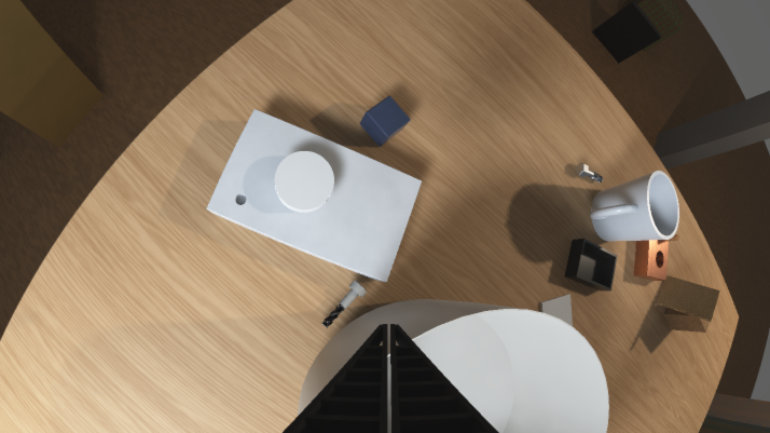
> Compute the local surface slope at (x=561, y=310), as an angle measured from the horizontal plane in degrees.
0°
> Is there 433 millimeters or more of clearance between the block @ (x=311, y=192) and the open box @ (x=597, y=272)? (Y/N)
N
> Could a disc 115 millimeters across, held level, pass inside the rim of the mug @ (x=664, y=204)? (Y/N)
N
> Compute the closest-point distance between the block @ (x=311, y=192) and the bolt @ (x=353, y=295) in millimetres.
7 millimeters
